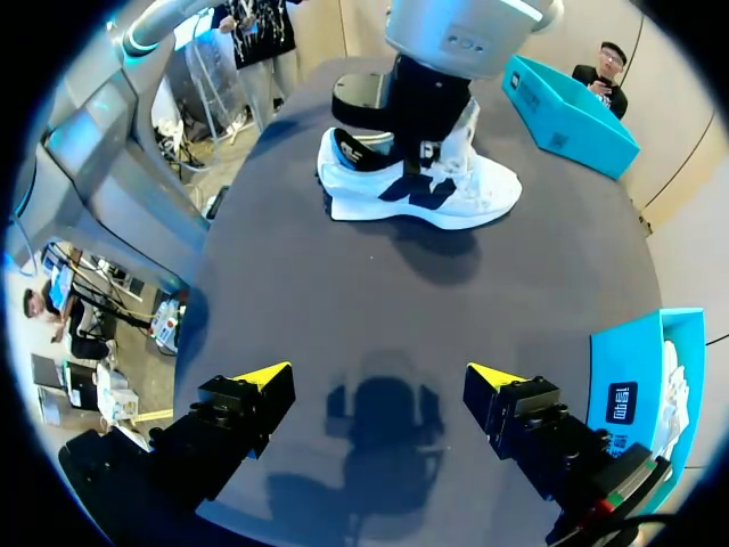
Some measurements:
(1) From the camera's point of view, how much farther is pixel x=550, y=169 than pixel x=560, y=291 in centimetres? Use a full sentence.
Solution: Behind pixel x=560, y=291, at a greater camera distance, sits pixel x=550, y=169, by 8.7 cm.
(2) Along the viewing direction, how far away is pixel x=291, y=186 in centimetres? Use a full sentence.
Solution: The camera is separated from pixel x=291, y=186 by 36.8 cm.
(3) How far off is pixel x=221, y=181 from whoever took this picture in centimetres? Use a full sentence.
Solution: Seen from the camera, pixel x=221, y=181 lies at a depth of 147.1 cm.
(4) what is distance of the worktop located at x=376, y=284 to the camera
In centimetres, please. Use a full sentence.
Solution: The worktop located at x=376, y=284 is at a depth of 30.0 cm.
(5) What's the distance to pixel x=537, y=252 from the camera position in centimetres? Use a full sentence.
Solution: Along the camera's viewing axis, pixel x=537, y=252 is 30.4 cm out.
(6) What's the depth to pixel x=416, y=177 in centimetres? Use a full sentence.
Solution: The camera is separated from pixel x=416, y=177 by 26.1 cm.
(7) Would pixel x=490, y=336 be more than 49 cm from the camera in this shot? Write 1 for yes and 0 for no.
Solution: 0
